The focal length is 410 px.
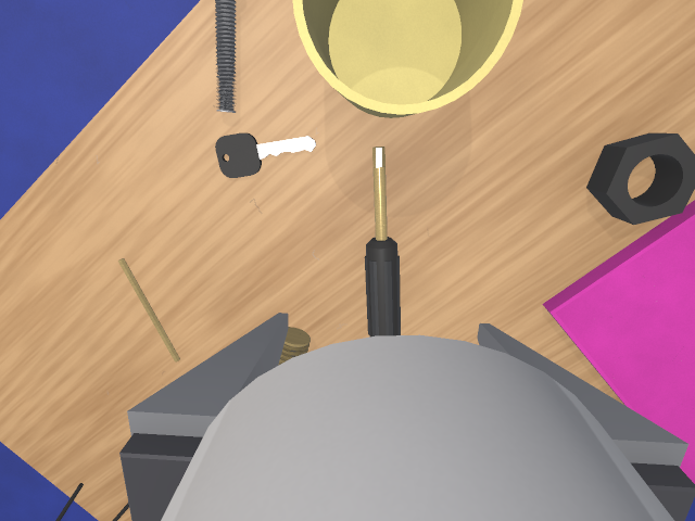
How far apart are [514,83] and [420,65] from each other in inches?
1.88

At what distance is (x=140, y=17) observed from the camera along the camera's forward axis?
20.7 centimetres

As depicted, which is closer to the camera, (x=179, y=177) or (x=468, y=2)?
(x=468, y=2)

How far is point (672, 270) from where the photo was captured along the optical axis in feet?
0.745

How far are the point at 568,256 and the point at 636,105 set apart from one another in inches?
3.22

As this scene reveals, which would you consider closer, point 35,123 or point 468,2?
point 468,2

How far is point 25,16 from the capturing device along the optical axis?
0.210 metres

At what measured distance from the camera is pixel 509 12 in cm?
12.5

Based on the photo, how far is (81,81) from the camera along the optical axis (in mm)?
218

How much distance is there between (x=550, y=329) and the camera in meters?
0.246

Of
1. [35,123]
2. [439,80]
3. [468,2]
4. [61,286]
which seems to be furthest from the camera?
[61,286]

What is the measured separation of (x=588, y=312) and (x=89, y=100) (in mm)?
300

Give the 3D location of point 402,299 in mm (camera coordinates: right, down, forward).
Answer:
(33, 23, 245)

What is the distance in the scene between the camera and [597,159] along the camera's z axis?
0.214 metres

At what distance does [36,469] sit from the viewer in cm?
30.6

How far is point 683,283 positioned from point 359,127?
198 millimetres

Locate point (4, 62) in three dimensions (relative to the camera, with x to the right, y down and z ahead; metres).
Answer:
(-0.181, -0.104, 0.218)
